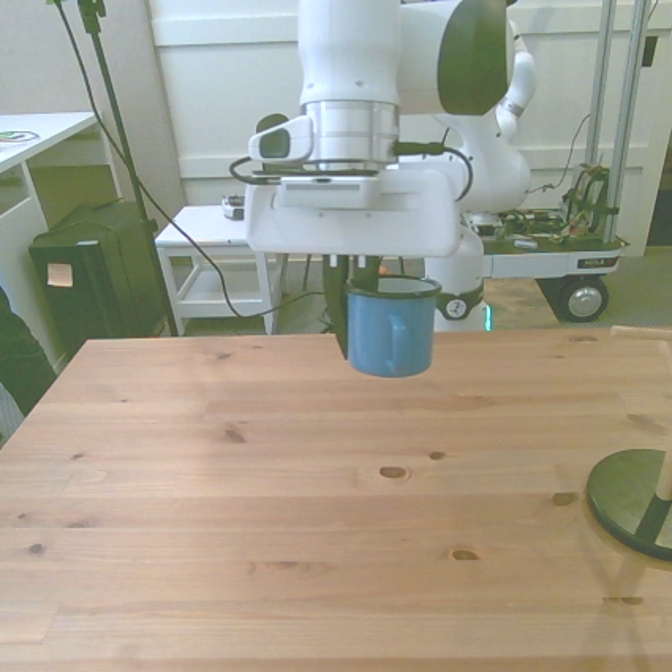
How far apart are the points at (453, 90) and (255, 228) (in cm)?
21.8
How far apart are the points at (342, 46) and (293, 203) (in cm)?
13.4
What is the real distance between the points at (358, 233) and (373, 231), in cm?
1.5
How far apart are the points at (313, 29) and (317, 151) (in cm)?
9.1
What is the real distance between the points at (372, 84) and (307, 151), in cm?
7.4
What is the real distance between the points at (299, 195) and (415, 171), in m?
0.108
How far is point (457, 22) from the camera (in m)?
0.528
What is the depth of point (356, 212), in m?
0.540
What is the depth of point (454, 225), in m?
0.537
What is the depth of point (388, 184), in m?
0.526
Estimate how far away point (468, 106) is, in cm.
56.2
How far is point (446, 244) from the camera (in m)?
0.527
